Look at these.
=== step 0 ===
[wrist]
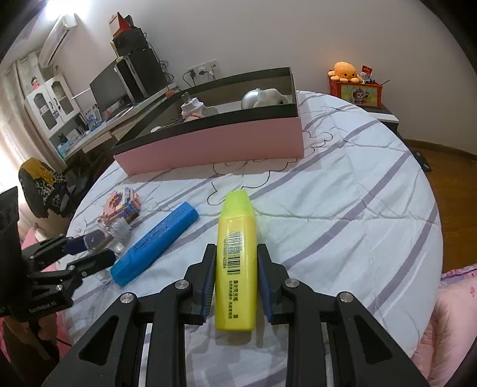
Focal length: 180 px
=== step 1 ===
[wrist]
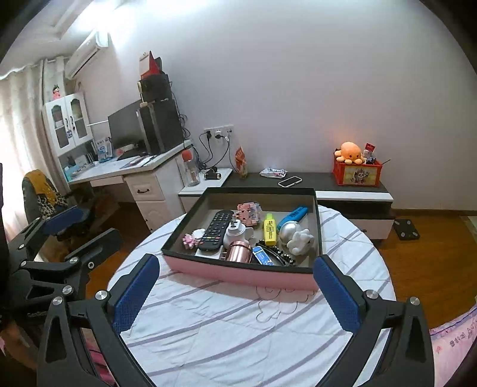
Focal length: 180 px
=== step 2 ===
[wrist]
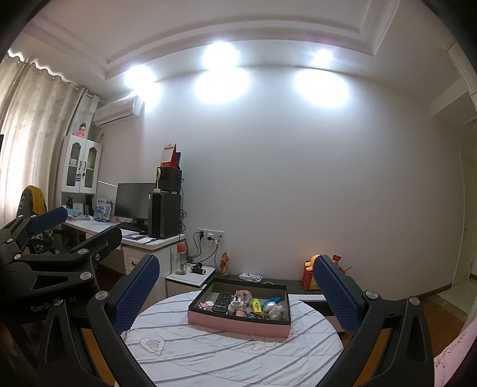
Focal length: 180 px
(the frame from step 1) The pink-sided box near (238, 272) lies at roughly 10.9 inches from the camera.
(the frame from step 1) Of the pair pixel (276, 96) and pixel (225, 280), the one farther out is pixel (276, 96).
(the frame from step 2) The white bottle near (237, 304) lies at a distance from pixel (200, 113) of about 68.9 inches.
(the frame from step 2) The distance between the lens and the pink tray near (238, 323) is 16.0 inches.
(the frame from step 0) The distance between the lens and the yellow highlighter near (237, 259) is 4.1 inches.
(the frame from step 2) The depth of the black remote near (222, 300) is 20.9 inches.
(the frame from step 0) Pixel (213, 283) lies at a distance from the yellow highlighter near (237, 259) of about 0.8 inches.
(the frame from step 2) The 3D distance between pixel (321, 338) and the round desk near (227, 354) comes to 9.9 inches.
